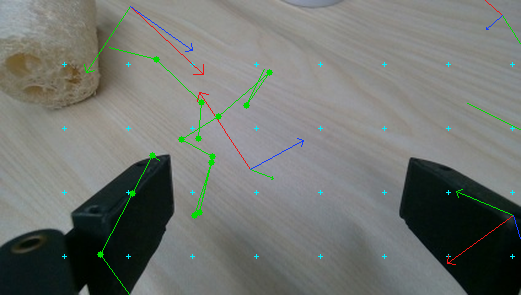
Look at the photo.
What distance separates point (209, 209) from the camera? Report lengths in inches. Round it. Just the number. 5
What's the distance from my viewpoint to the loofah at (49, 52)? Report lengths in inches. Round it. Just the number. 5
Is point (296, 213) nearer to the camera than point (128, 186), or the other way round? point (128, 186)
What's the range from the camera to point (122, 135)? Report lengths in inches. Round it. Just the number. 6
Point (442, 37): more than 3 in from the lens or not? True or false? true
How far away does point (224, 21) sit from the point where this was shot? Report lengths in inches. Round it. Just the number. 8
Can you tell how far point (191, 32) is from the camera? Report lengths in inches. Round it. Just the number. 8
